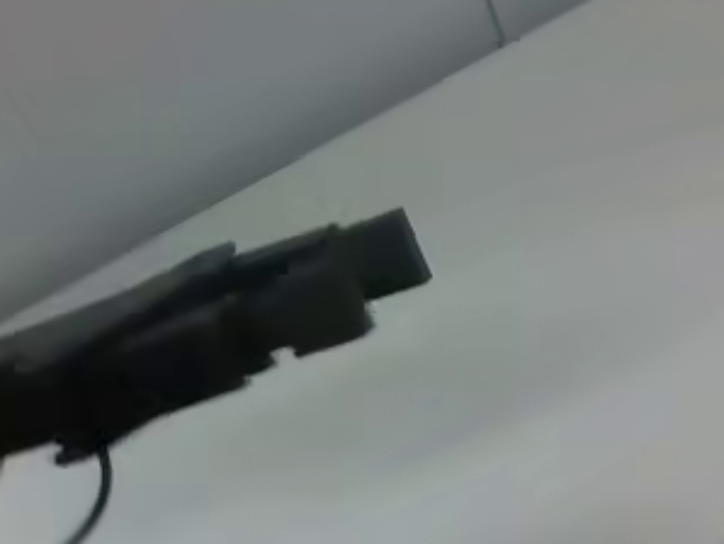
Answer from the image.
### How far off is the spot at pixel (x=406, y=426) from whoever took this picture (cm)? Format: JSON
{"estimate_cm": 55.4}

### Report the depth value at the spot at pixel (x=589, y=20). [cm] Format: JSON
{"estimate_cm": 74.9}

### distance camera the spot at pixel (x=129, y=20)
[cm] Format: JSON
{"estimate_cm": 72.0}

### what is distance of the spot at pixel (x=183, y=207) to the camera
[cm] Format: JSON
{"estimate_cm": 78.0}

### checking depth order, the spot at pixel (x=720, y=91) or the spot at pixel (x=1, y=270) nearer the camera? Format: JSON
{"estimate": "spot at pixel (x=720, y=91)"}

